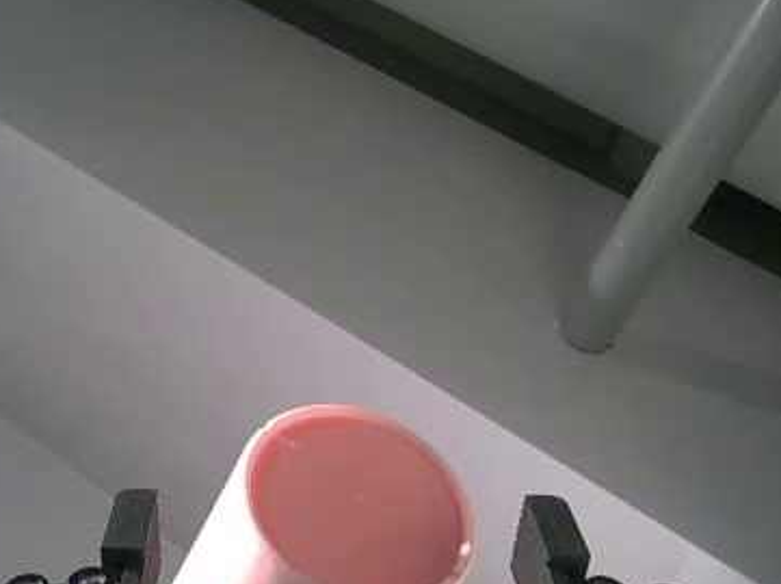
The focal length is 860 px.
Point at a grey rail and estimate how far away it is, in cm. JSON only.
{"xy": [732, 98], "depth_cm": 54.9}
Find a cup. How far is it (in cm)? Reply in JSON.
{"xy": [323, 578], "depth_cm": 17.3}
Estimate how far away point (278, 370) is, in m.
0.78
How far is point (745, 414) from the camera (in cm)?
70.3
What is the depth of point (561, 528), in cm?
16.9
